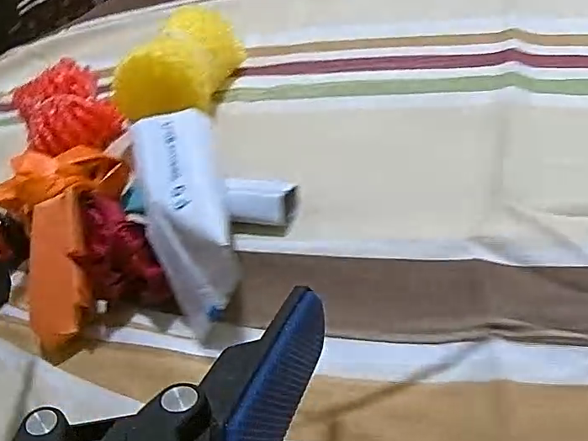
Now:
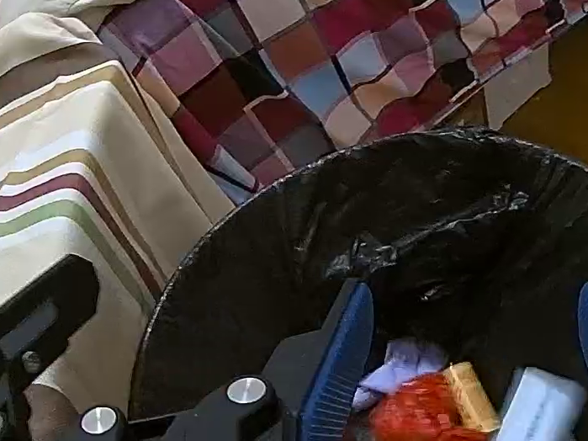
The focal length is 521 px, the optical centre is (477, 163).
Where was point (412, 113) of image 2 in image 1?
out of view
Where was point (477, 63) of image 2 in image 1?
out of view
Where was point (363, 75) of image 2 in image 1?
out of view
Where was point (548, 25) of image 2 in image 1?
out of view
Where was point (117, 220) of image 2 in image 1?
out of view
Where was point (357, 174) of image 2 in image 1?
out of view
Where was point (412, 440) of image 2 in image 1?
out of view
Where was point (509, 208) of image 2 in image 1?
out of view
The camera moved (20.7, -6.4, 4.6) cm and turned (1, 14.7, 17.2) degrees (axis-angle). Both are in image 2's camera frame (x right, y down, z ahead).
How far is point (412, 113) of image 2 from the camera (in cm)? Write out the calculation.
Same point in image 1: out of view, so can't triangulate
Depth by eye ≈ 72.7 cm
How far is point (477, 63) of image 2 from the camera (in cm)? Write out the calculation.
Same point in image 1: out of view, so can't triangulate
Depth by eye ≈ 79.9 cm
